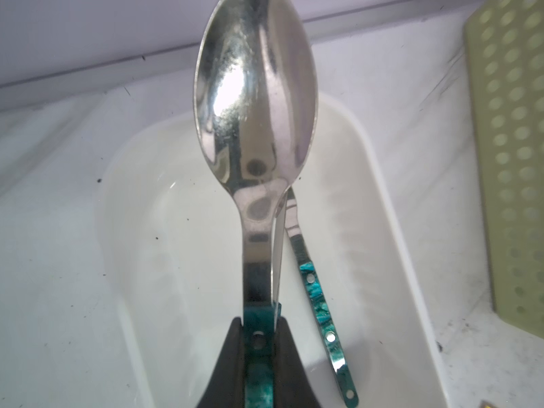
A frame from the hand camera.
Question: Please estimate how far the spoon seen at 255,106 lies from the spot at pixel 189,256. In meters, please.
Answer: 0.138 m

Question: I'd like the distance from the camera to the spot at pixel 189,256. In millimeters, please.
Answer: 182 mm

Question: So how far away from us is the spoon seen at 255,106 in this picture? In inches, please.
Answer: 3.2 in

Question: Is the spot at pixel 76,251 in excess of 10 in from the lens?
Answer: Nope

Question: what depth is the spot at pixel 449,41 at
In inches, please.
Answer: 8.9 in

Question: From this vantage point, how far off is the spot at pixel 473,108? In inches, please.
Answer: 8.9 in

